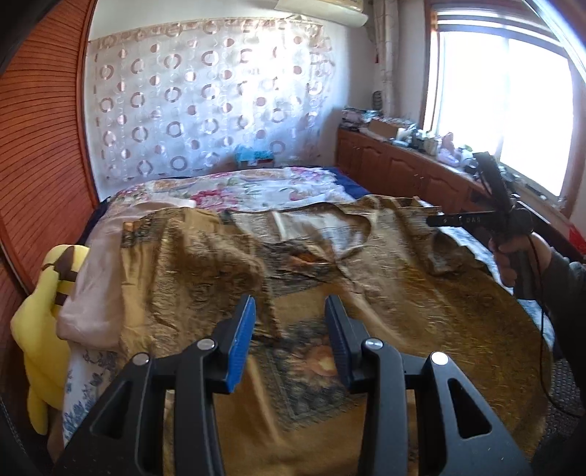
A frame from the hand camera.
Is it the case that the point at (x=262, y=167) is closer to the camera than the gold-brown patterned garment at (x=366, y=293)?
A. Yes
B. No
B

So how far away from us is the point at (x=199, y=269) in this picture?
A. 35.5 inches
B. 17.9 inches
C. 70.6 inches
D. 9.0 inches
D

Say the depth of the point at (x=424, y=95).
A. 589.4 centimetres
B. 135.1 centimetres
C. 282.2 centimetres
B

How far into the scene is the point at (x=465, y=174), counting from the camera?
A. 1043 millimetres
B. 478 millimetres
A

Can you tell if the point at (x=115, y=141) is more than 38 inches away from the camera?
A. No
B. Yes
B

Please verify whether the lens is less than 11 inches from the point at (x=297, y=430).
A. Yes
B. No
A

